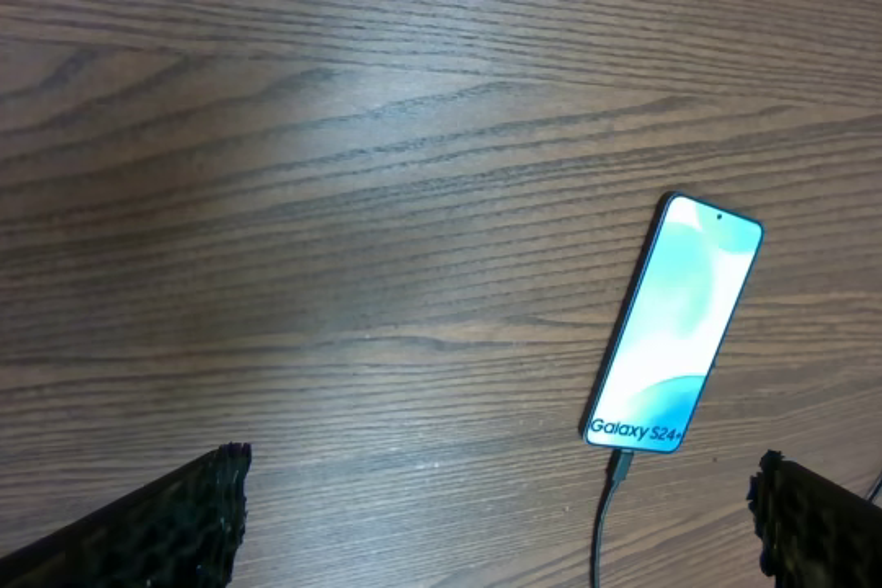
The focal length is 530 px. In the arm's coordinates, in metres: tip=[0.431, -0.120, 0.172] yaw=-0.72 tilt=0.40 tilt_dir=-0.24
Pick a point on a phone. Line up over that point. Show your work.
Phone: at (703, 239)
Where the gripper would land: (379, 269)
Gap right in the image ~ 0.183 m
Gap up in the image ~ 0.008 m
Image right, in the arm's axes = (cos(yaw), sin(yaw)) = (cos(-0.72), sin(-0.72)) = (0.752, -0.659)
Image up, in the arm's axes = (-sin(yaw), cos(yaw)) = (0.659, 0.752)
Move = gap right * image right + gap up * image up = 0.183 * (0.752, -0.659) + 0.008 * (0.659, 0.752) = (0.143, -0.115) m
New position = tip + move = (0.431, -0.120) + (0.143, -0.115) = (0.574, -0.235) m
Length of the move = sqrt(0.143**2 + (-0.115)**2) = 0.184 m
Already lined up (within 0.02 m)? 0.184 >= 0.02, so no
